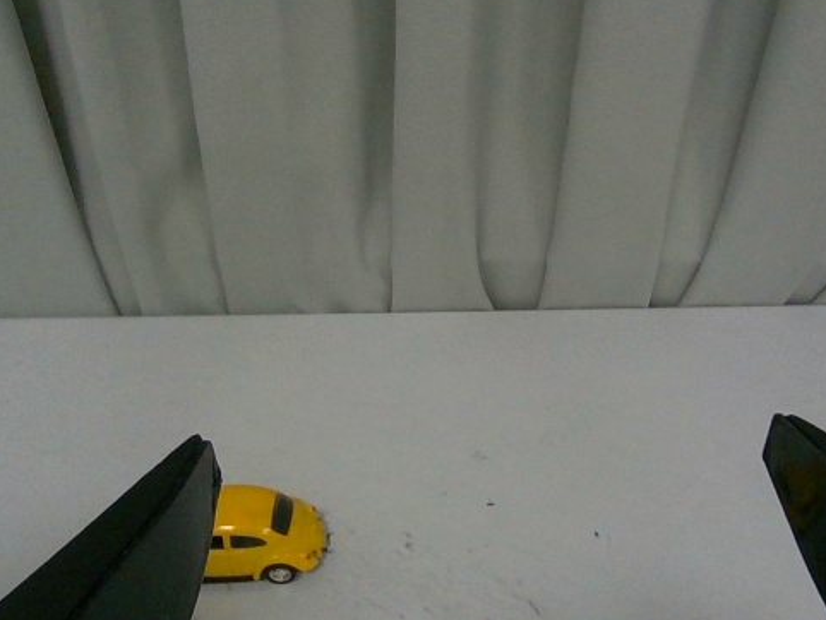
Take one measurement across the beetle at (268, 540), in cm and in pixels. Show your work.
True span ≈ 5.1 cm
Endpoints: (265, 580), (272, 488)
Span in pixels = √((272 - 265)² + (580 - 488)²) = 92 px
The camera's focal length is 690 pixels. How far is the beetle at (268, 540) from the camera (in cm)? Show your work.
Depth = focal length · true span / span in pixels = 690 · 5.1 / 92 = 38.2 cm
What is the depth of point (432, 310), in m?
0.602
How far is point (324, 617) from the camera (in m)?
0.359
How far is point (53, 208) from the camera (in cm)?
52.8
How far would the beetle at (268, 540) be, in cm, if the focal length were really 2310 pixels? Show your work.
Depth = focal length · true span / span in pixels = 2310 · 5.1 / 92 = 128.1 cm
